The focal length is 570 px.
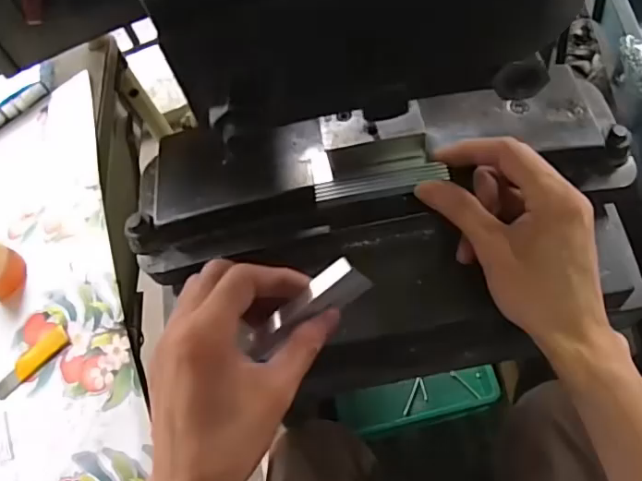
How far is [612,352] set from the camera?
276 mm

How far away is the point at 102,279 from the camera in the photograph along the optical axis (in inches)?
18.88

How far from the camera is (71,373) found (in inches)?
17.59

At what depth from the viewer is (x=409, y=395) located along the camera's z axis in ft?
3.363

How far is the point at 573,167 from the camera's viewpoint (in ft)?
1.164

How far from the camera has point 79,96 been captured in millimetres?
590

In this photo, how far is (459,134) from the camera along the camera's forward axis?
0.350 m
